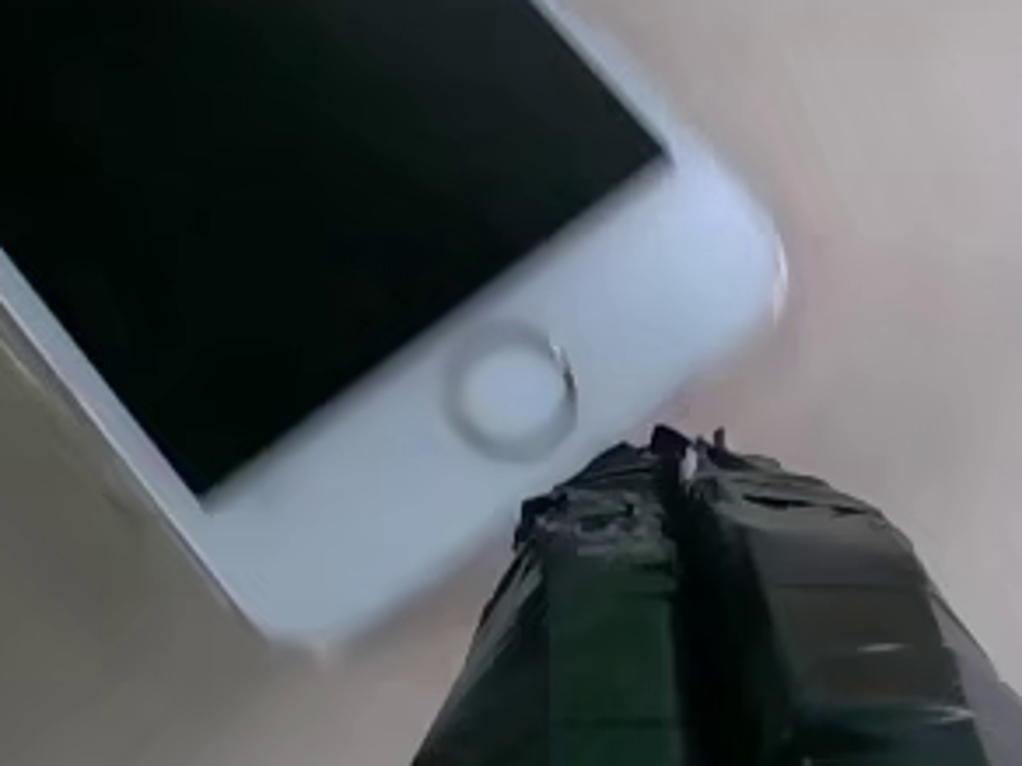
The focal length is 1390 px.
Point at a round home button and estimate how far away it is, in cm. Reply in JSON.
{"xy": [516, 400], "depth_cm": 11.2}
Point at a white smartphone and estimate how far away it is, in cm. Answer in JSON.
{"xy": [435, 271], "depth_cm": 11.5}
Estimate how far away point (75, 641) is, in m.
0.11
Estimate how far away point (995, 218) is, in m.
0.13
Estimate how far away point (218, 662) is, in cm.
10.9
